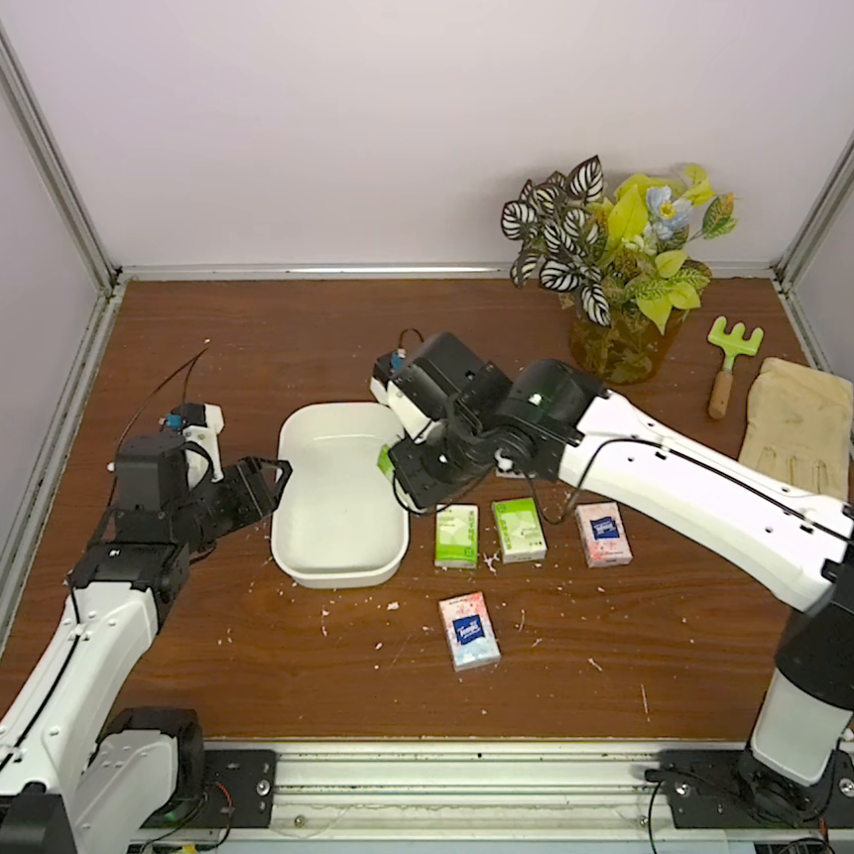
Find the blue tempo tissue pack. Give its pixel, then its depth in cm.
(472, 637), 82.5 cm
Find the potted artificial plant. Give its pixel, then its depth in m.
(624, 267), 0.932 m
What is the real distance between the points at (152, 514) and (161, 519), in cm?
0.9
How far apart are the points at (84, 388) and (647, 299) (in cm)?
84.3
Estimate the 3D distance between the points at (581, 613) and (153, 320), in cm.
79.2
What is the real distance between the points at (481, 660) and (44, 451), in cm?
71.0
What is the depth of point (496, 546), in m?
0.923
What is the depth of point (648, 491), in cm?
49.0
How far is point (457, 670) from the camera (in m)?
0.821
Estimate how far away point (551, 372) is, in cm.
54.9
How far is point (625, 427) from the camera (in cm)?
51.1
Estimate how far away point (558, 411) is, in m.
0.528
